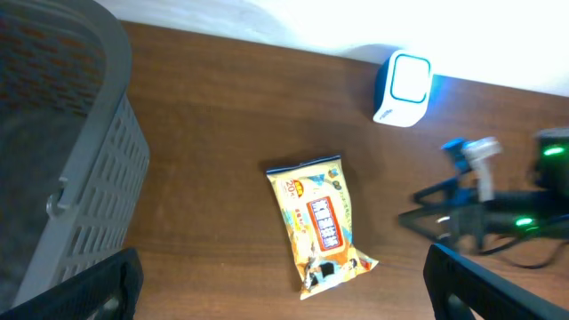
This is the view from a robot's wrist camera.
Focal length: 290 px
The left/right displacement of the snack bag at (x=308, y=183) relative to the tool tip is 3.9 cm to the right.
To be in line with the basket at (x=80, y=67), the fingertips should slide 24.1 cm to the left.
Depth-wise, along the approach, the snack bag at (x=308, y=183) lies in front of the fingers by 36.1 cm.
In the wrist camera image, pointing straight at the basket at (x=80, y=67) requires the gripper to move up.
